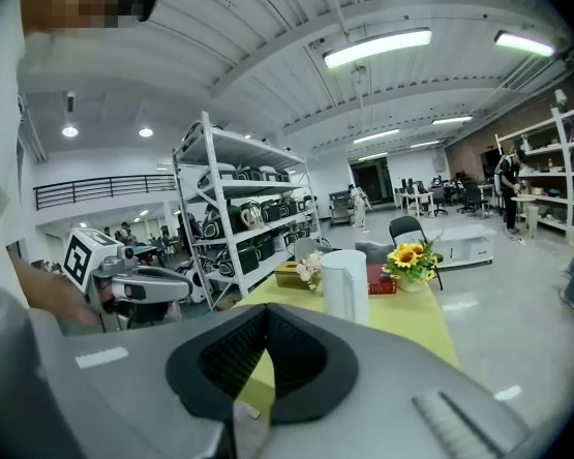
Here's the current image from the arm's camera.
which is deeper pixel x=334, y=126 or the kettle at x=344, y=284 pixel x=334, y=126
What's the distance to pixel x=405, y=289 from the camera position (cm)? 52.5
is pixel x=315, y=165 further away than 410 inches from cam nope
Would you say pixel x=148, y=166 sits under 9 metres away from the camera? yep
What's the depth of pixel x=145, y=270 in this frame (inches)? 7.3
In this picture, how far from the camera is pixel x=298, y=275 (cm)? 74.6
